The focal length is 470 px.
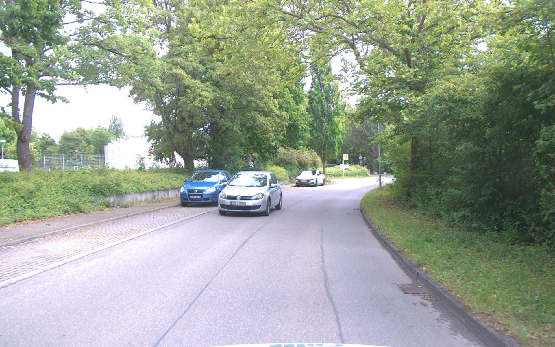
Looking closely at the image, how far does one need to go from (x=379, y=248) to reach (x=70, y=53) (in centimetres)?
1214

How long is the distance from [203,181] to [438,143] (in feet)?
31.6

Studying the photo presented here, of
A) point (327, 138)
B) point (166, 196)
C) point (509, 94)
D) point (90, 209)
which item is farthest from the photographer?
point (327, 138)

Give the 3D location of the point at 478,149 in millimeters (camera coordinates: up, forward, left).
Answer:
(408, 9194, -3877)

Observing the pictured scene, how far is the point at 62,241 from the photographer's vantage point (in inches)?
393

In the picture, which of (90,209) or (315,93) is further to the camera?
(315,93)

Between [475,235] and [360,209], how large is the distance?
32.2 ft

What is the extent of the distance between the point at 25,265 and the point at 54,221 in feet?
20.8

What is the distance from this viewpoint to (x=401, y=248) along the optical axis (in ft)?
28.6

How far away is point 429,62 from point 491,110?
6623mm

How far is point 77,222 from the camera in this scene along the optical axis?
13.0m

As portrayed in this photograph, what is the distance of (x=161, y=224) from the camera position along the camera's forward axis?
12.8m

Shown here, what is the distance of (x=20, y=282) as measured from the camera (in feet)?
20.5

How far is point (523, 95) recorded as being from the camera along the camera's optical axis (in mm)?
8700

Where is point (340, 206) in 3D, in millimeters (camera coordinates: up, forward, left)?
(-1486, 20430, -2572)

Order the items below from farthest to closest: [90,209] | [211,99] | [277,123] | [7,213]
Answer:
1. [277,123]
2. [211,99]
3. [90,209]
4. [7,213]

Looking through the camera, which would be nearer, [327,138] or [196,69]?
[196,69]

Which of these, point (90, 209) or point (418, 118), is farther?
point (90, 209)

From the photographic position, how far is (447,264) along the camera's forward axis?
265 inches

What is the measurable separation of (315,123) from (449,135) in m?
33.9

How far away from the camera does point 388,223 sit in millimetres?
12134

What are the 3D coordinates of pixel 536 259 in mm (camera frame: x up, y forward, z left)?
(-1303, 7173, -3909)

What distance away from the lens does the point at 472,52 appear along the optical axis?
10.5 m
